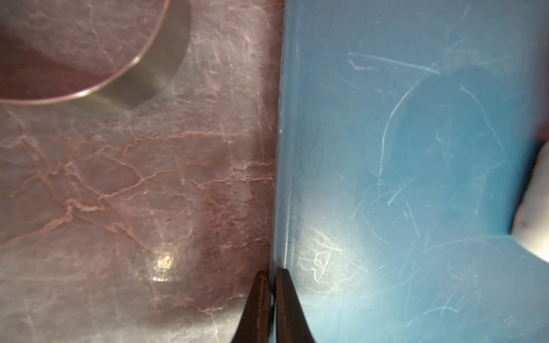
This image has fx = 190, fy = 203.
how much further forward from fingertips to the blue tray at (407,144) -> Looks like 2.9 cm.
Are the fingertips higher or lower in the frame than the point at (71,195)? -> The fingertips are lower in the frame.
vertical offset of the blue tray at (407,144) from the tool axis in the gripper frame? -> Shift 5.5 cm up.
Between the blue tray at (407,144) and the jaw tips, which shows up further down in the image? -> In the image, the jaw tips appear further down.
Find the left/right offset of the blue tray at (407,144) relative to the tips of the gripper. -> Around 6.7 cm right.
